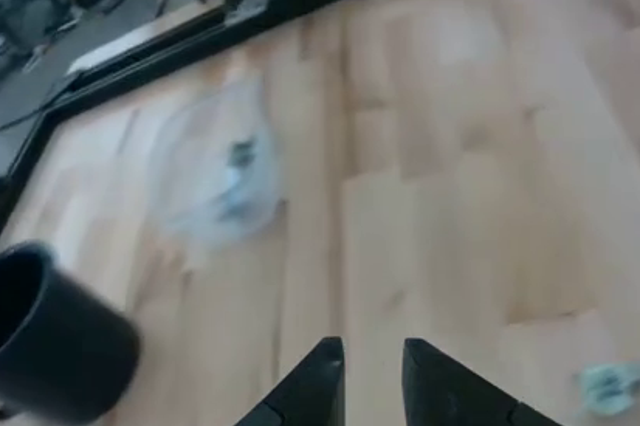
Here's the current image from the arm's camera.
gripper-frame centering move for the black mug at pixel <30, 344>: 17.8 cm to the left / 7.8 cm down
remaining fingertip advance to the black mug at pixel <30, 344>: 15.2 cm
